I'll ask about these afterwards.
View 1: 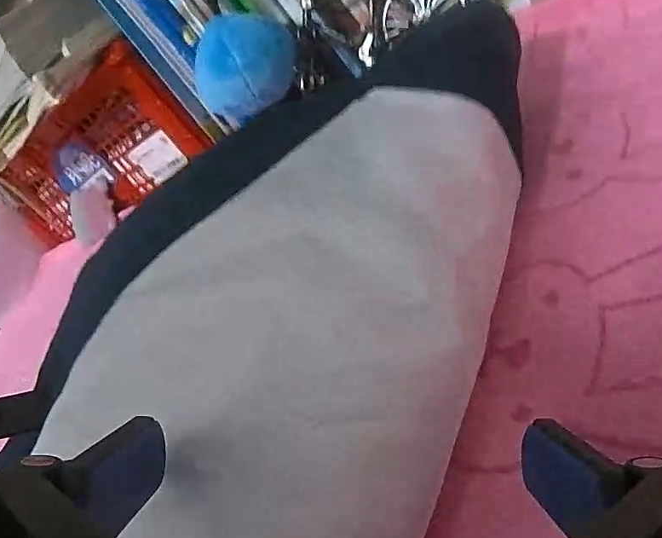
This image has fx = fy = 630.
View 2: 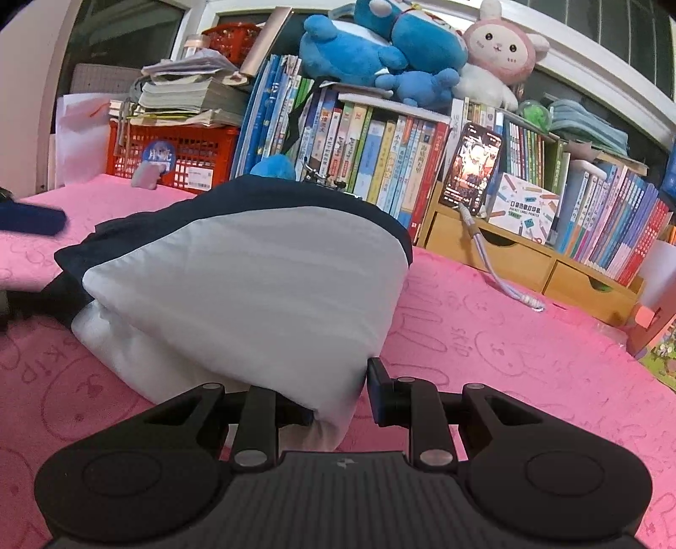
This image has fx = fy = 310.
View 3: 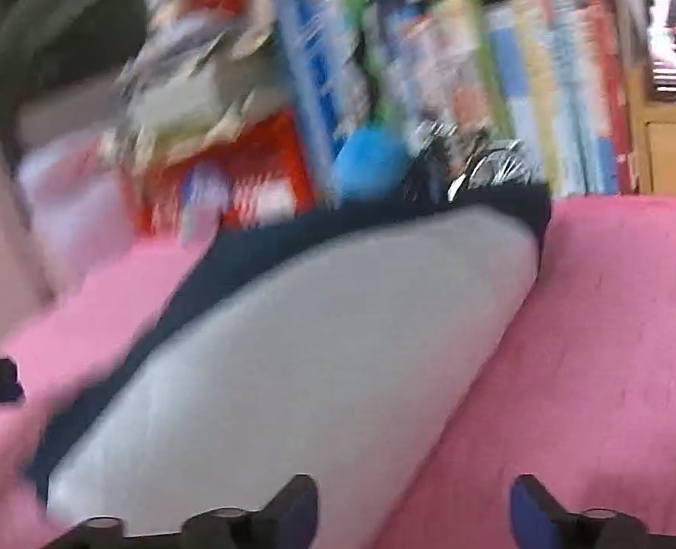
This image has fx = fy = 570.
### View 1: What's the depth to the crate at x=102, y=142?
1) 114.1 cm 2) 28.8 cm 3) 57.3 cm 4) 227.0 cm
3) 57.3 cm

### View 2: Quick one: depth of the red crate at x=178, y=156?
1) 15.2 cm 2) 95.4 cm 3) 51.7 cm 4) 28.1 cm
3) 51.7 cm

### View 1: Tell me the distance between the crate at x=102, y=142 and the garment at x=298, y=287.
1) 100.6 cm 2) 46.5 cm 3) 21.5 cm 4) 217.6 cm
2) 46.5 cm

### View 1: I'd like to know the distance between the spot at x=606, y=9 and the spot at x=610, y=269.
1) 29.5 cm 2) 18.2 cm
2) 18.2 cm

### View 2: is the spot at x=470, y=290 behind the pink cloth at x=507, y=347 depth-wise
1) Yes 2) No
1) Yes

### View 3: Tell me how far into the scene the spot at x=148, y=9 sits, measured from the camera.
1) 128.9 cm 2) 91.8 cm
2) 91.8 cm

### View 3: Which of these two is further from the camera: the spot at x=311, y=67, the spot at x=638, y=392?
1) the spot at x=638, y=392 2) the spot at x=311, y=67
2) the spot at x=311, y=67

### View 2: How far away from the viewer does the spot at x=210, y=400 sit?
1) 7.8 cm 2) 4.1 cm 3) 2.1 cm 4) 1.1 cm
1) 7.8 cm

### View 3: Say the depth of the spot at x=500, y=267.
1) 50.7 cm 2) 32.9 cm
2) 32.9 cm

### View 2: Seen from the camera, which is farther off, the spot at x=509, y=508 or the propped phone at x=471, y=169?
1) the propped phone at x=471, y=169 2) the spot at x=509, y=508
1) the propped phone at x=471, y=169

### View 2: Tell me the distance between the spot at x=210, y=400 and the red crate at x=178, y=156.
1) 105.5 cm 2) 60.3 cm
2) 60.3 cm

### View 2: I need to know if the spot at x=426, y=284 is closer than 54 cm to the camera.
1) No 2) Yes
2) Yes

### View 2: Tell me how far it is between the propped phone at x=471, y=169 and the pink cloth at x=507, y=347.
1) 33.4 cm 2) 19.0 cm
1) 33.4 cm

